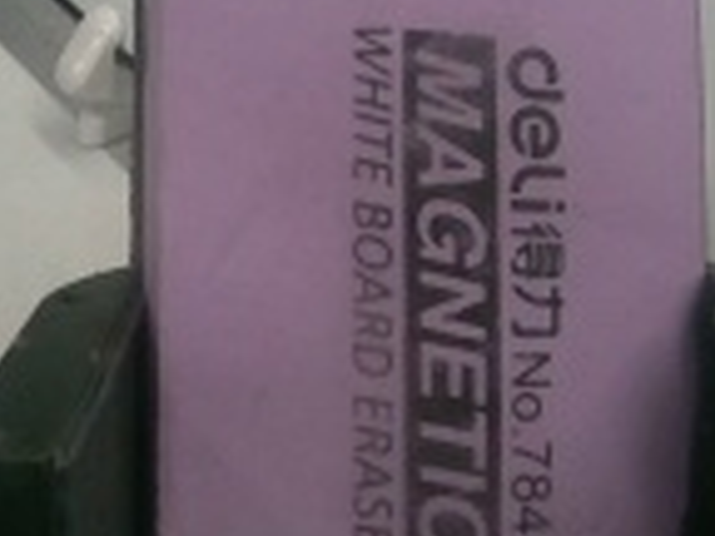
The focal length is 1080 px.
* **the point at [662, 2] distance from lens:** 9.5 cm.
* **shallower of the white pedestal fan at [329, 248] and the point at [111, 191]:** Not in view.
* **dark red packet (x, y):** Can't see any dark red packet.
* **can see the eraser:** True.
